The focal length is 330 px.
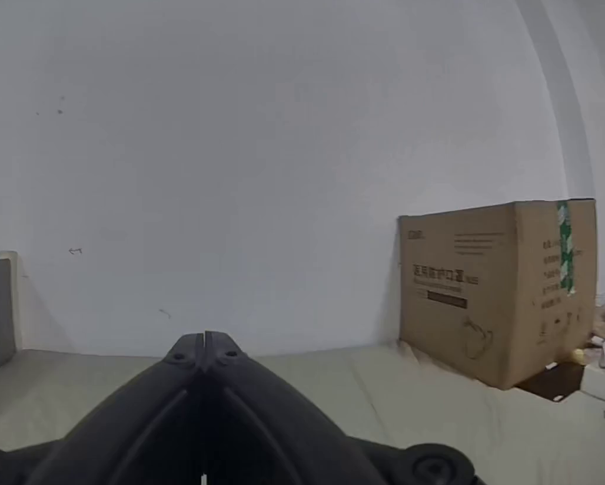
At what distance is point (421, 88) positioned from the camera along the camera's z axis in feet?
4.699

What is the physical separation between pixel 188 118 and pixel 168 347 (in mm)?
859

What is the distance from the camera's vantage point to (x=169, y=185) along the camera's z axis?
3.641 ft

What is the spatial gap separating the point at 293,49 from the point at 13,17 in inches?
52.00

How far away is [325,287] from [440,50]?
1307mm

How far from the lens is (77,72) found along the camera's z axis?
38.67 inches

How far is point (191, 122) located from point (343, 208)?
0.669 metres

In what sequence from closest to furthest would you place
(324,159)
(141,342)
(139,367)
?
(139,367) < (141,342) < (324,159)

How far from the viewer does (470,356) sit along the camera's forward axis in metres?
0.961

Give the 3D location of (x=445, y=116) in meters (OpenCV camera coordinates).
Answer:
(0.712, -0.555, 1.469)

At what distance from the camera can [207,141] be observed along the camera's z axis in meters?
1.149

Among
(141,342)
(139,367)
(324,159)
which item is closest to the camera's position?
(139,367)

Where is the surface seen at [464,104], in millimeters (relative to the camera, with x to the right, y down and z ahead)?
(855, -638, 1510)

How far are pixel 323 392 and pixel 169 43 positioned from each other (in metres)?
1.350

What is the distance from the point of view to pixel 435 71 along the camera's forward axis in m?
1.463

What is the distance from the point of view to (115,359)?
1009mm

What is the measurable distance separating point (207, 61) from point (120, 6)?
493 millimetres

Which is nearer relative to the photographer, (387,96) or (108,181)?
(108,181)

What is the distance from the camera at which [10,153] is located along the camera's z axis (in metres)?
0.907

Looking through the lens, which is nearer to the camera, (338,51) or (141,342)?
(141,342)

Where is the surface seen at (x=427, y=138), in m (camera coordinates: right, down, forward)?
(0.587, -0.441, 1.434)

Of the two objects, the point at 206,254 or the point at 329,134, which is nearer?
the point at 206,254

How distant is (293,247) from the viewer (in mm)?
1249
